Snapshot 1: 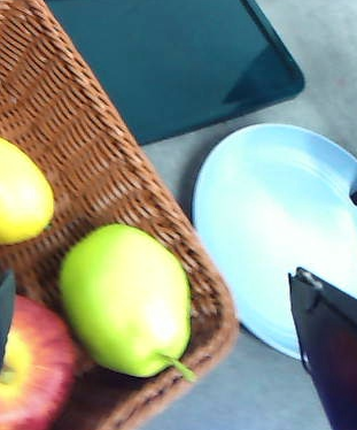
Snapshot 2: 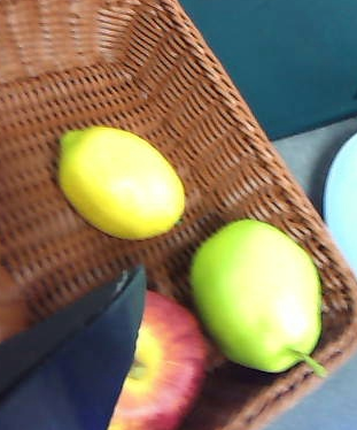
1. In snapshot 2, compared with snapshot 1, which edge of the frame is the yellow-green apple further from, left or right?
left
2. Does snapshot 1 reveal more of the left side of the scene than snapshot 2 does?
no
